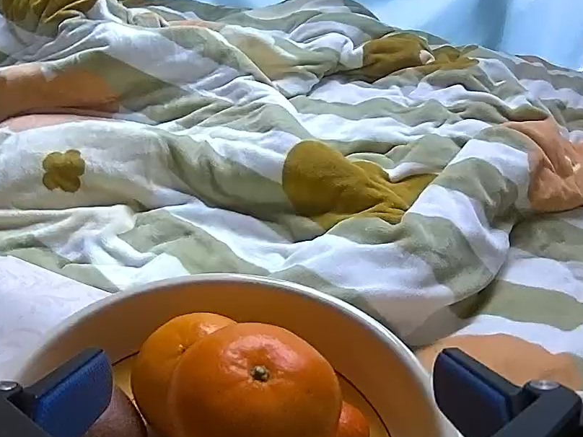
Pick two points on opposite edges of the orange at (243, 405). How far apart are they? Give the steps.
Real span ≈ 5.4 cm
Opposite edges: (169, 389), (336, 426)
Span in the image = √((336 − 169)² + (426 − 389)²) = 171 px
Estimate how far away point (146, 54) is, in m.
0.808
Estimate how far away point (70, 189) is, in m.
0.663
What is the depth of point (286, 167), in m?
0.633
